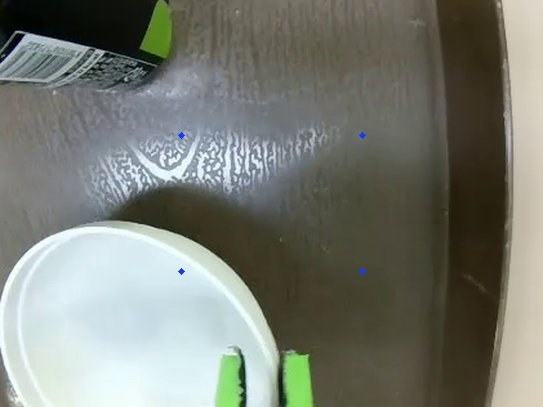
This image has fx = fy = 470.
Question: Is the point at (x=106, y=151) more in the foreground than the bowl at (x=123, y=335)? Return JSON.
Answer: {"result": false}

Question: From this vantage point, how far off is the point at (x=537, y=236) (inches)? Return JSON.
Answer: {"result_in": 7.6}

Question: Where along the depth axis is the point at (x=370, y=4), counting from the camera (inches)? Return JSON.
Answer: {"result_in": 7.0}

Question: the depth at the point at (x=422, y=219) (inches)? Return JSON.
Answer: {"result_in": 7.6}

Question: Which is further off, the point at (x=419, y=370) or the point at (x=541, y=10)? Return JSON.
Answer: {"result": "point at (x=419, y=370)"}

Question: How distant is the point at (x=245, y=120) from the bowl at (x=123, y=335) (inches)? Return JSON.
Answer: {"result_in": 3.9}

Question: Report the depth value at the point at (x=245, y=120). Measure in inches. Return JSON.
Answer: {"result_in": 7.4}

